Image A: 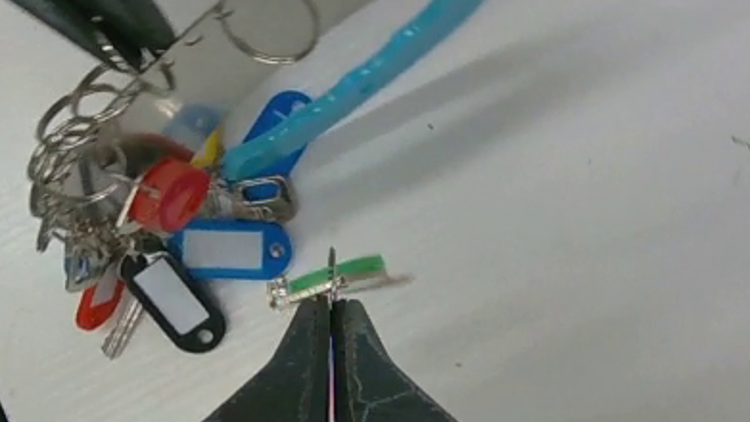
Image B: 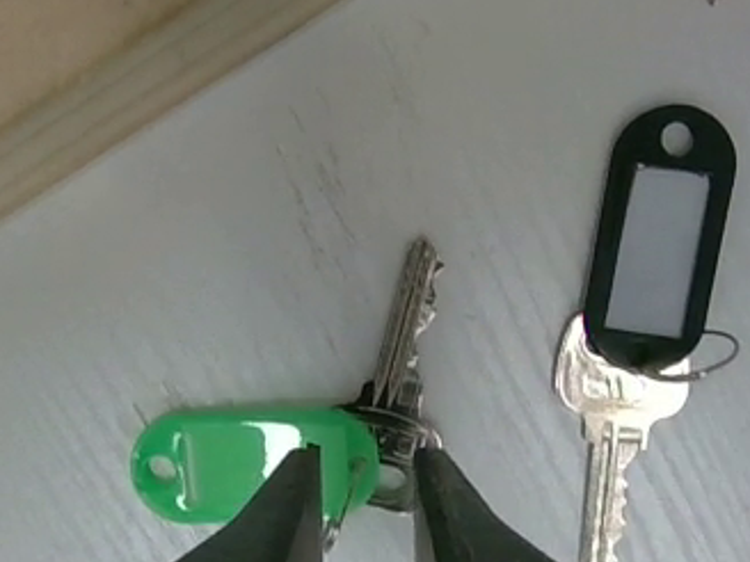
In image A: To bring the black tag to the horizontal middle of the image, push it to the right.
